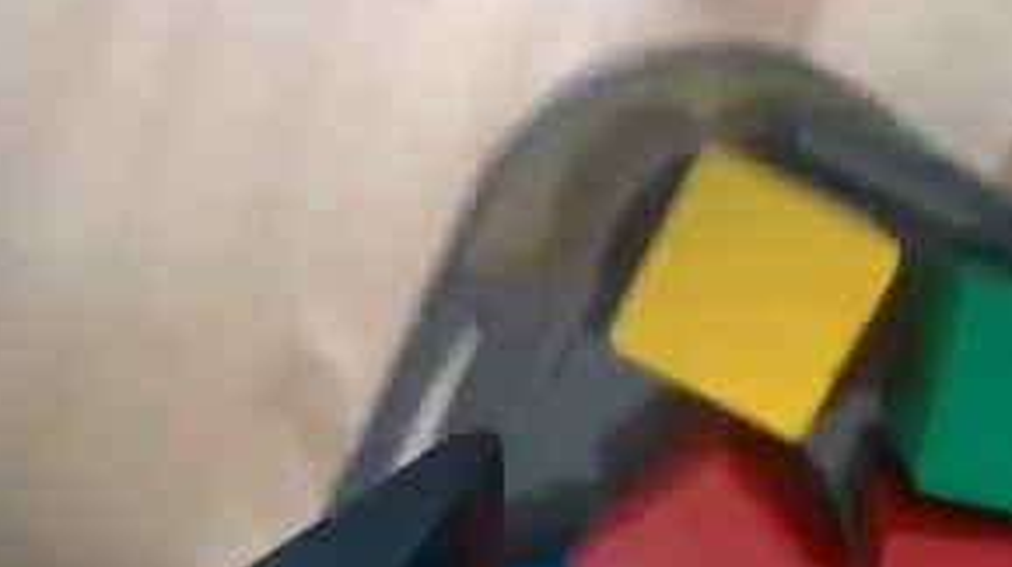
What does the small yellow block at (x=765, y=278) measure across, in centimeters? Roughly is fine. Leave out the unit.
3

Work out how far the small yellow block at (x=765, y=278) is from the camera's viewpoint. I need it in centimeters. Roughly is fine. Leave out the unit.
15

